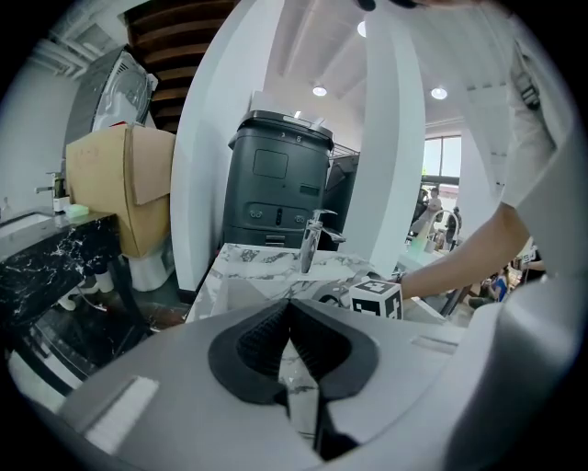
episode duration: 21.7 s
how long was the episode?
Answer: 21.7 s
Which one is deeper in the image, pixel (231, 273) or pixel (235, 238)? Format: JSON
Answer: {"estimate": "pixel (235, 238)"}
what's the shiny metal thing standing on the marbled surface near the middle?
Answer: a faucet
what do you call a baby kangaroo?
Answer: a joey
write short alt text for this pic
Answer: Wrist camera view of a black gripper facing a marbled counter with a faucet, while a person's arm reaches in from the right.
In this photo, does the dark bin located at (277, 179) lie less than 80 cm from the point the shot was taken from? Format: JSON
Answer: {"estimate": true}
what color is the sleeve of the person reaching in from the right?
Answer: The sleeve is white.
